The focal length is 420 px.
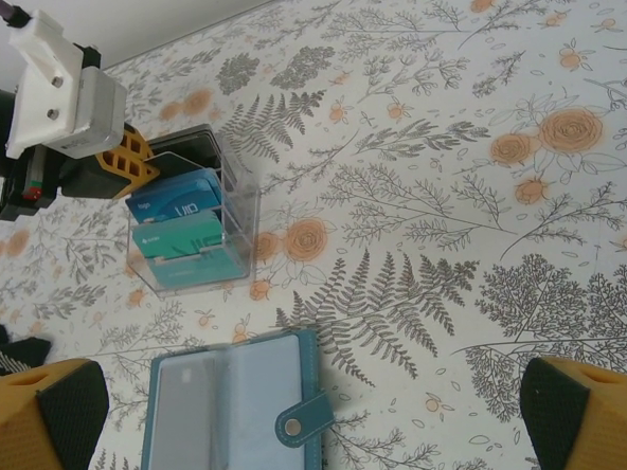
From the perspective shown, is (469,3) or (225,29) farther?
(225,29)

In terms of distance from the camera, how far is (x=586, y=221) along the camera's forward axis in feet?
0.894

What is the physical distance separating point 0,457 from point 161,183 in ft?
1.001

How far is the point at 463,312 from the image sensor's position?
0.922 ft

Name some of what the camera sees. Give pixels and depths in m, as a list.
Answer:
- striped sock [3, 349]: 0.424 m

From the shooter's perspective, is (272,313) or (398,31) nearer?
(272,313)

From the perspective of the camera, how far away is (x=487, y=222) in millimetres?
299

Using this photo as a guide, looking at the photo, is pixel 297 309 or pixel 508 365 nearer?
pixel 508 365

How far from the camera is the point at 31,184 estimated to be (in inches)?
9.95

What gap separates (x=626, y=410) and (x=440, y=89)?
337mm

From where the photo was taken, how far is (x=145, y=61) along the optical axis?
58.2 cm

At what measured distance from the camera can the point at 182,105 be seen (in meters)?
0.504

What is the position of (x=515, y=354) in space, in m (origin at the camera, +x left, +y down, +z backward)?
(-0.125, 0.074, -0.259)

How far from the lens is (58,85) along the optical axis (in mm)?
228

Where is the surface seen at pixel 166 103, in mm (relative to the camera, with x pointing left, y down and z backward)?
(185, -166, -519)

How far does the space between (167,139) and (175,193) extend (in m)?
0.051

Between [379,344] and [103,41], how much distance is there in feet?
2.127

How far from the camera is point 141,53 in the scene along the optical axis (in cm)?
60.3
